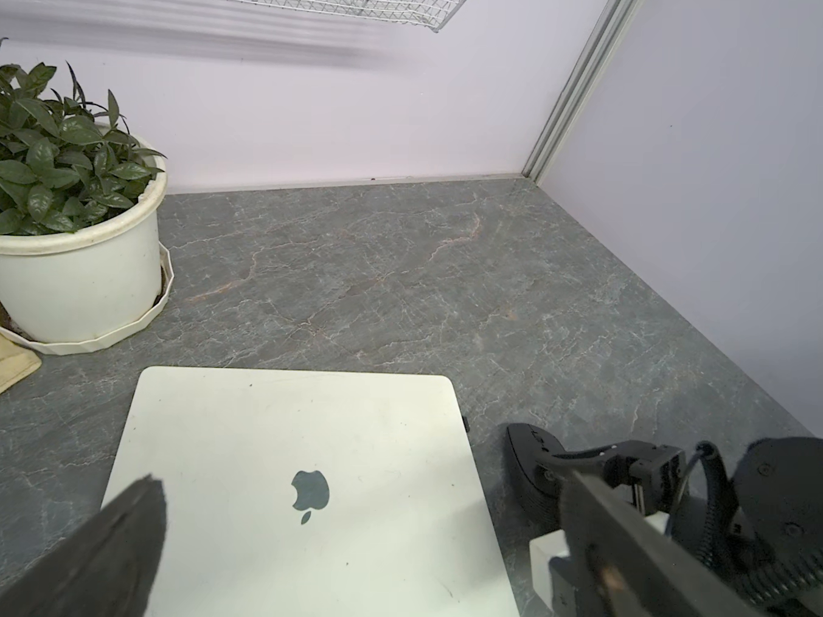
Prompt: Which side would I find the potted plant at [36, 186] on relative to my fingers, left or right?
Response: Left.

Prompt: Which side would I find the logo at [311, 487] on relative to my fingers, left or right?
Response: Left.

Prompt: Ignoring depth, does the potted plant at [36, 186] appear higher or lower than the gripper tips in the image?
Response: Higher.

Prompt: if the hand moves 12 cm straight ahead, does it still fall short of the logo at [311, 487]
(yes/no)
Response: Yes.

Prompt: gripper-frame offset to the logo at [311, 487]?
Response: 0.036 m to the left / 0.215 m down / 0.165 m forward.

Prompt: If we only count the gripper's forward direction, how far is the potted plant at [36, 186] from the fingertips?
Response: About 0.206 m.

